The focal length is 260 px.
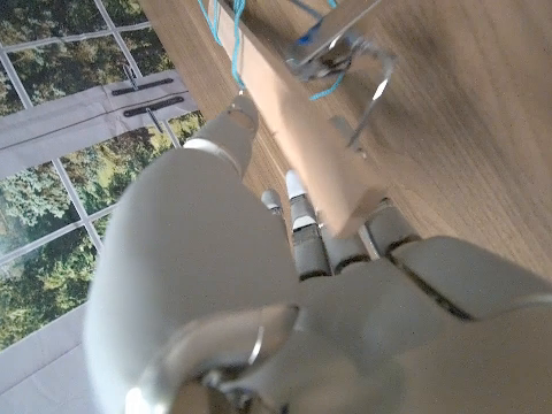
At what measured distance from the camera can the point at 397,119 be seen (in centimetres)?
21.6

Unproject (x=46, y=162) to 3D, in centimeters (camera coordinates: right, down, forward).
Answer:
(-40.0, -7.1, 43.1)

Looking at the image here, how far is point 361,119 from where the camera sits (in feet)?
0.795

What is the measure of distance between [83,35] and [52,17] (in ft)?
0.203

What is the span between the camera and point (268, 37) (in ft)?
0.951

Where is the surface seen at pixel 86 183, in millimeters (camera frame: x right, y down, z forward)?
(-339, -39, 446)

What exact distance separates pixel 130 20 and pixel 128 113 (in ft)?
0.734

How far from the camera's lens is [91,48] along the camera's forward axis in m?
0.515

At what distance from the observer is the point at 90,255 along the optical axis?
0.419 m

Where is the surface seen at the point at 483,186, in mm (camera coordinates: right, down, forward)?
(146, -13, 187)

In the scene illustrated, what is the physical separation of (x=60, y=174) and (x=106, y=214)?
3.92 inches

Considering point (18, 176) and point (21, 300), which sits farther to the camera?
point (18, 176)

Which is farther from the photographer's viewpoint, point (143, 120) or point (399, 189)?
point (143, 120)

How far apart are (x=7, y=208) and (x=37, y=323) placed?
0.178 meters

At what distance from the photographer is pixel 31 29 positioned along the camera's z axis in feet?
1.590

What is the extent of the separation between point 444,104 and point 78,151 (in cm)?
54.7

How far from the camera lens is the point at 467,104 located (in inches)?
6.86

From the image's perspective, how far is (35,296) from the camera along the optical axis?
37.9 cm

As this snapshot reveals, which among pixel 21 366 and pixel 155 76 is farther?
pixel 155 76

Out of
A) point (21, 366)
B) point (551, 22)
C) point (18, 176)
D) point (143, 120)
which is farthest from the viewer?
point (143, 120)

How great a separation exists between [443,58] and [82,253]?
523mm

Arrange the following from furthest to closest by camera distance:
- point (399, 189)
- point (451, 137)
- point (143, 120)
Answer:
point (143, 120), point (399, 189), point (451, 137)

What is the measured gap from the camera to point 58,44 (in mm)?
494
